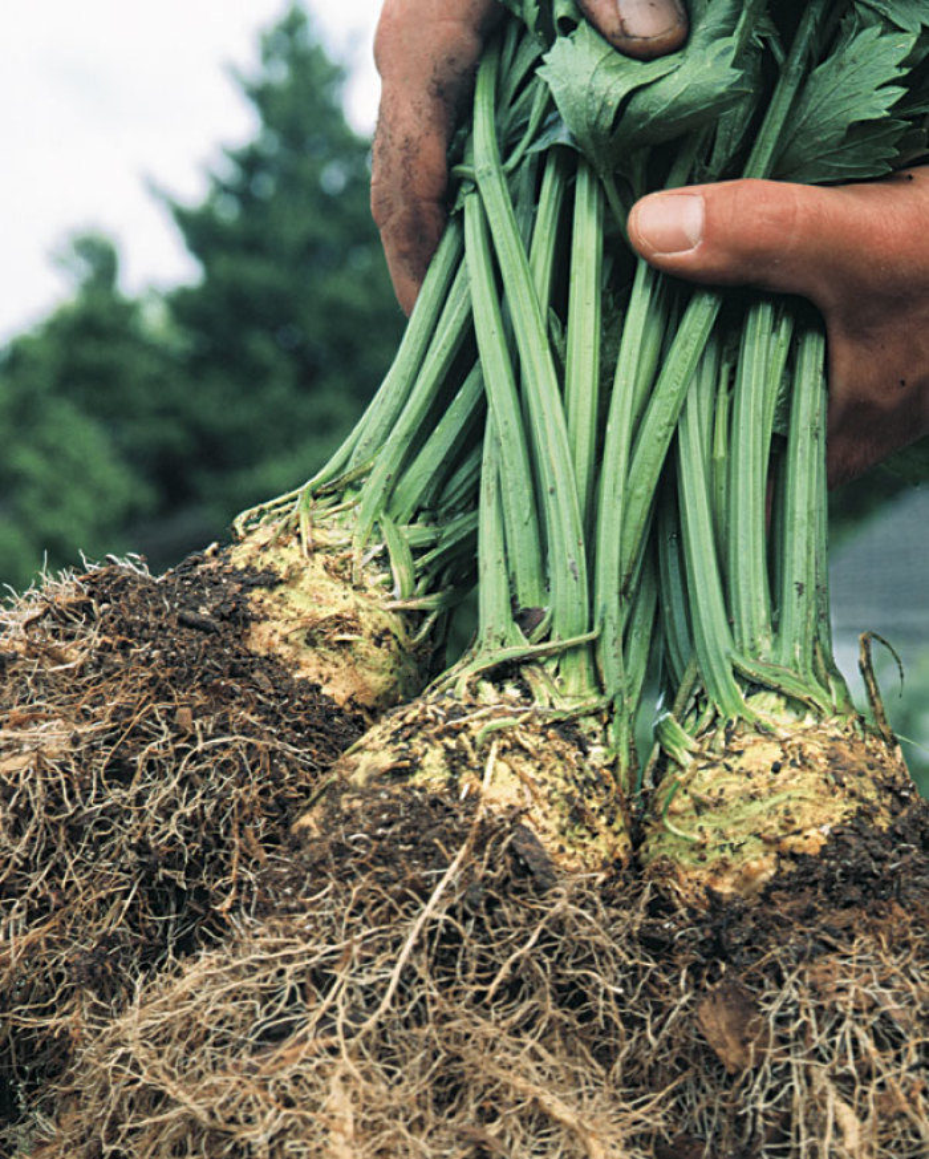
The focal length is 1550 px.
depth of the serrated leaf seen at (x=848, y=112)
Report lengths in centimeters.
43.2 centimeters
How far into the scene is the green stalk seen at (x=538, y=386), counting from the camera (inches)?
17.5 inches
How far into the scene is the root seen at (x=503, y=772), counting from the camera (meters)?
0.395 meters
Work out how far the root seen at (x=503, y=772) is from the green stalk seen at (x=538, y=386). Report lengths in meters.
0.117 meters
